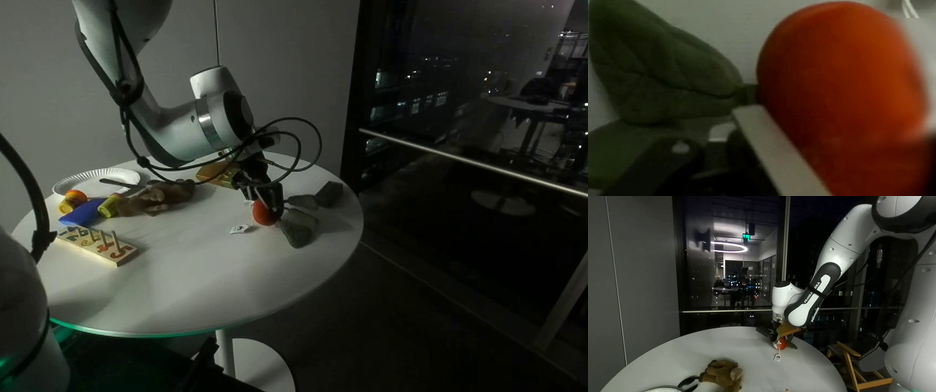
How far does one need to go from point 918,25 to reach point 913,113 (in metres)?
0.085

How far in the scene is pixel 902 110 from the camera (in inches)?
4.59

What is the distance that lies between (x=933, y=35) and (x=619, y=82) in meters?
0.147

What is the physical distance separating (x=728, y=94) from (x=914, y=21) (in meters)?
0.086

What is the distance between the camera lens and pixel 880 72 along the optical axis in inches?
4.78

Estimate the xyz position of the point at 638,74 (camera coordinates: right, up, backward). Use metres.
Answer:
(-0.061, 0.011, -0.220)

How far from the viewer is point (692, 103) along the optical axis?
0.714ft

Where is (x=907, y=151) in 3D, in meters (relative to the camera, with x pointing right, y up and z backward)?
(0.035, -0.013, -0.116)

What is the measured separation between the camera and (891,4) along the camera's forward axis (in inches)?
7.40

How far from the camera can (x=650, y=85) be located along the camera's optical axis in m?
0.221

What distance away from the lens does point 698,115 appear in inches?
8.64

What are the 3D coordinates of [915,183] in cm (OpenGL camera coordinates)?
(3.7, -2.0, -11.7)

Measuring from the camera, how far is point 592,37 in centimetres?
21.9

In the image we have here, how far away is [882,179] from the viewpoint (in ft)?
0.381

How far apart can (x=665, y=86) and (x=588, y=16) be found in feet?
0.166

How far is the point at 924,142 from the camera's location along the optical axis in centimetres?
11.6
